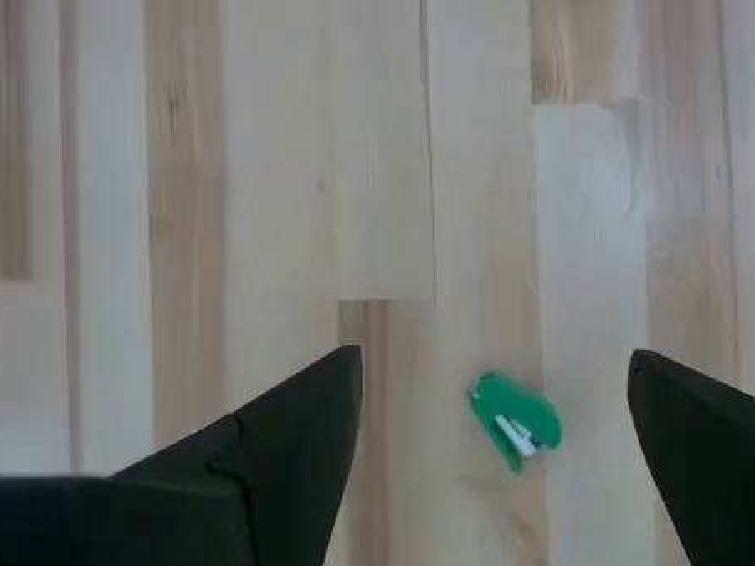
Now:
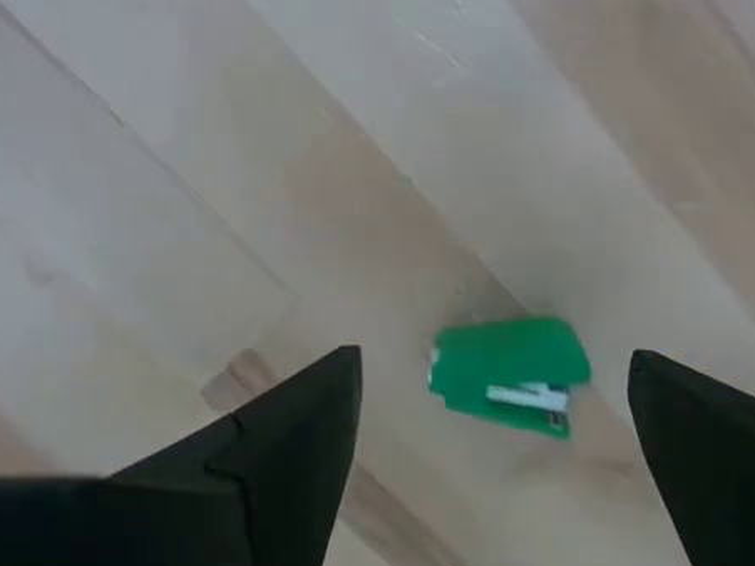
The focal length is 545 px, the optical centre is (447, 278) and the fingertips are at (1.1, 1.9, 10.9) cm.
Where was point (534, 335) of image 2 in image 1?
[539, 404]
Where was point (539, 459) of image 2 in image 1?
[490, 484]
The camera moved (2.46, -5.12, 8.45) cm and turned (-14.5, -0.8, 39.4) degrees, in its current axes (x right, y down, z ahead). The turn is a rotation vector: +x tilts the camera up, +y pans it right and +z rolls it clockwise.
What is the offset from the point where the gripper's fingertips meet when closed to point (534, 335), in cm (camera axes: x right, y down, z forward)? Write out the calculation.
In image 1: (539, 404)
Lens distortion: small
With the camera's turn undone = (539, 404) rotated by (14.5, 0.8, -39.4) degrees = (559, 186)
Parallax in y = 186 − 335 = -149 px
Pixels from centre = 186 − 278 = -92 px
Depth = (focal length × move down − pixels from centre × move ahead) ÷ parallax = (545 × (-5.12) − (-92) × 8.45) ÷ (-149) = (-2790.4 − (-777.4)) ÷ (-149) = -2013 ÷ (-149) = 13.5 cm
Right of the camera = (x − centre x) × depth ÷ focal length = (534 − 447) × 13.5 ÷ 545 = 2.2 cm
Down from the camera = (y − centre y) × depth ÷ focal length = (335 − 278) × 13.5 ÷ 545 = 1.4 cm
From the fingertips = (right, down, depth) − fingertips = (2.2, 1.4, 13.5) − (1.1, 1.9, 10.9) = (1.1, -0.5, 2.6) cm
If I closed now, would that point be between the fingertips? no
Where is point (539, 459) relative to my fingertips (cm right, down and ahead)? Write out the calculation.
In image 1: (490, 484)
Lens distortion: small
With the camera's turn undone = (490, 484) rotated by (14.5, 0.8, -39.4) degrees = (566, 276)
Parallax in y = 276 − 459 = -183 px
Pixels from centre = 276 − 278 = -2 px
Depth = (focal length × move down − pixels from centre × move ahead) ÷ parallax = (545 × (-5.12) − (-2) × 8.45) ÷ (-183) = (-2790.4 − (-16.9)) ÷ (-183) = -2773.5 ÷ (-183) = 15.2 cm
Right of the camera = (x − centre x) × depth ÷ focal length = (539 − 447) × 15.2 ÷ 545 = 2.6 cm
Down from the camera = (y − centre y) × depth ÷ focal length = (459 − 278) × 15.2 ÷ 545 = 5.0 cm
From the fingertips = (right, down, depth) − fingertips = (2.6, 5.0, 15.2) − (1.1, 1.9, 10.9) = (1.5, 3.1, 4.3) cm
If I closed now, would that point be between the fingertips? no
